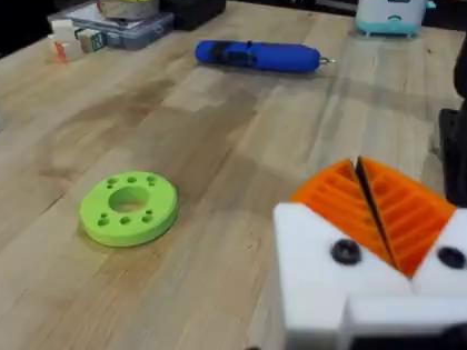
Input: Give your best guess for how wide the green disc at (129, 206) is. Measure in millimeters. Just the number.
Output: 87
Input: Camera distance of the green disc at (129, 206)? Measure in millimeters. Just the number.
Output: 399
